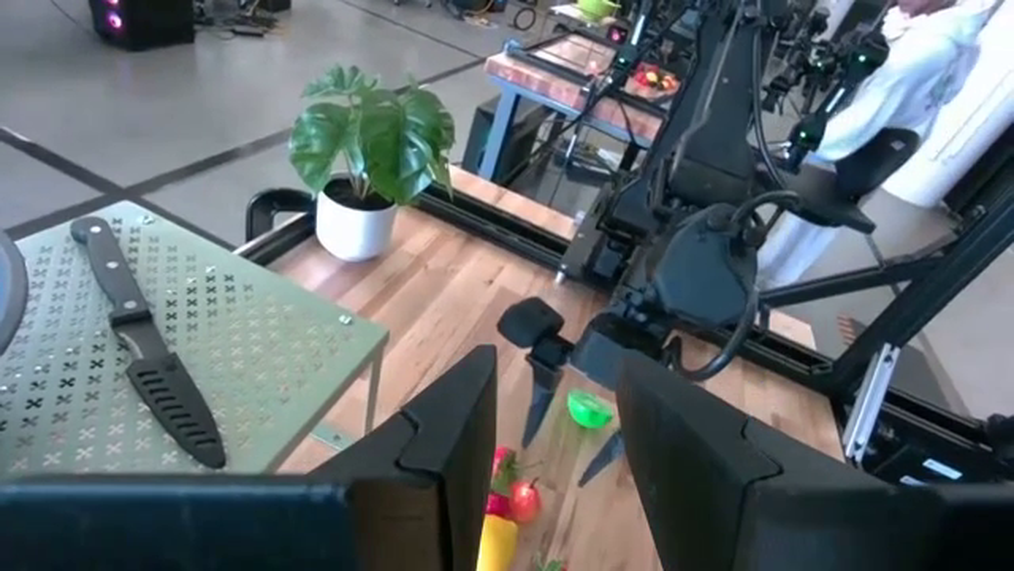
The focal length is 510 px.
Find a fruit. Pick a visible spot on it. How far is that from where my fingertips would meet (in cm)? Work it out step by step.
Where the fingertips would meet: pixel (557, 379), depth ≈ 11.0 cm
Fruit: pixel (526, 502), depth ≈ 43.1 cm
Forward = object depth - fingertip depth = 43.1 - 11.0 = 32.1 cm
Right of the fingertips ≈ 0.4 cm
Down from the fingertips ≈ 16.0 cm
Total distance = √(forward² + right² + down²) = √(32.1² + 0.4² + 16.0²) = 35.9 cm
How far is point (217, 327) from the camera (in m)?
0.32
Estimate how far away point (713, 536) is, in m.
0.07
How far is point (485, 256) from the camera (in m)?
0.75
